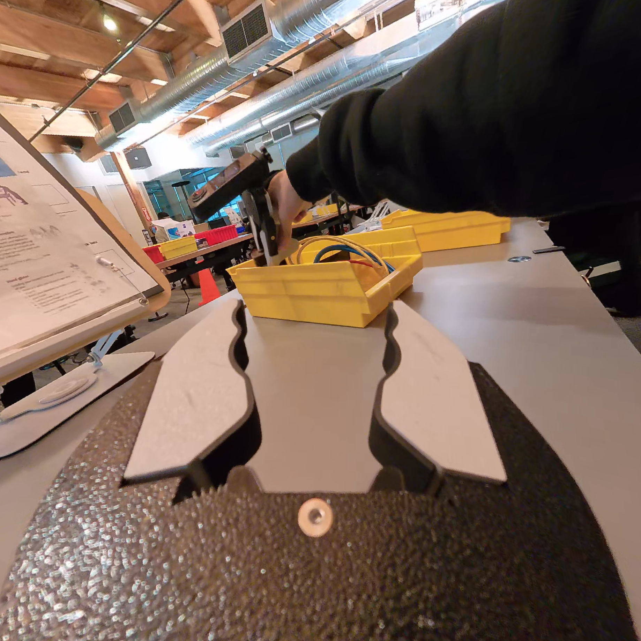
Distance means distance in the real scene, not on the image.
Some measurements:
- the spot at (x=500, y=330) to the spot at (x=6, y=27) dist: 530.3 centimeters
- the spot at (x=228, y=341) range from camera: 9.7 centimeters
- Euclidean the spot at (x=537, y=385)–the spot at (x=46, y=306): 52.9 centimeters
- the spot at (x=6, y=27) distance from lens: 293.2 centimeters
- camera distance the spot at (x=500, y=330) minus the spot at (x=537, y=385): 8.7 centimeters
